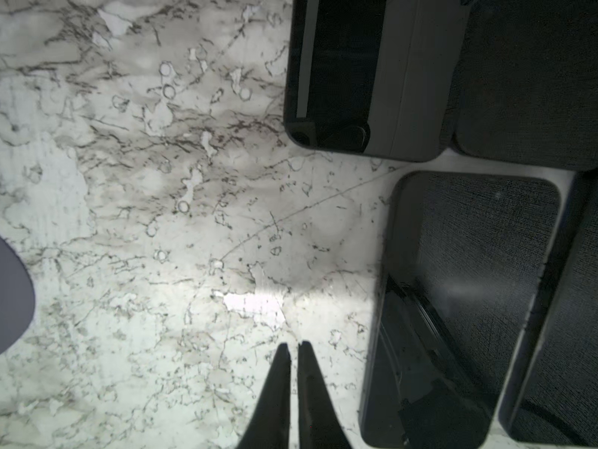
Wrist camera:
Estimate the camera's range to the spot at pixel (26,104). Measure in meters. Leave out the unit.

0.105

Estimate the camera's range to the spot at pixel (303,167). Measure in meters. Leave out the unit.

0.114

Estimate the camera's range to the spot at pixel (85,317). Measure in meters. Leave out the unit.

0.131

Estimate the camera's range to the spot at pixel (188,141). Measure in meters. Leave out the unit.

0.110

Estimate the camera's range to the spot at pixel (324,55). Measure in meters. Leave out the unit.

0.097

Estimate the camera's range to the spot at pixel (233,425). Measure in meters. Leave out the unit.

0.151

